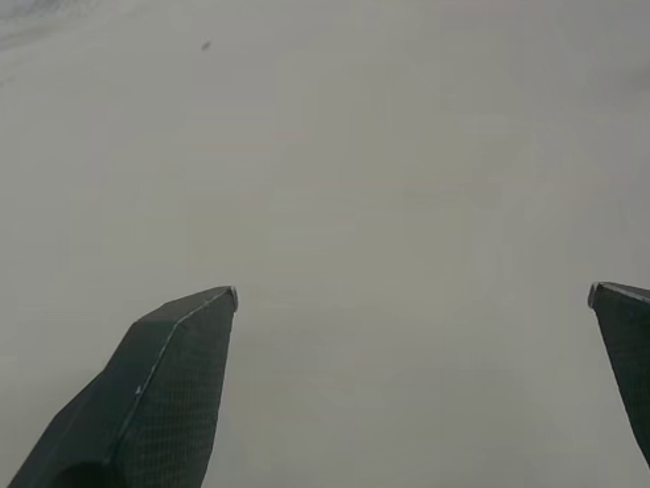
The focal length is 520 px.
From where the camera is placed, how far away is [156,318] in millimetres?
77

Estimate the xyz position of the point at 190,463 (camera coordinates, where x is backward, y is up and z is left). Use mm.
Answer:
(-74, -32, 19)

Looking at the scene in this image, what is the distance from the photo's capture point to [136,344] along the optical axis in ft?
0.232

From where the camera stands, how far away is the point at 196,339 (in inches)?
3.19

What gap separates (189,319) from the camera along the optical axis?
3.12 inches

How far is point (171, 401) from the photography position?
0.070 meters

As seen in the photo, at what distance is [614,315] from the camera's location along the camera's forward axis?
0.298ft

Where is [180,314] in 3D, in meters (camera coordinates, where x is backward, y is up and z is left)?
(-0.080, -0.011, 0.022)

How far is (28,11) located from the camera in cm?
32.4

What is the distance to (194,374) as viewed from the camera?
0.079 meters

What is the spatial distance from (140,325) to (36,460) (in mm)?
22

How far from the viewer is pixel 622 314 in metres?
0.088

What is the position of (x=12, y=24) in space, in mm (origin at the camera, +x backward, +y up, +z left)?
(-317, 128, 182)

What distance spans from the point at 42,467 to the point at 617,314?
90 millimetres
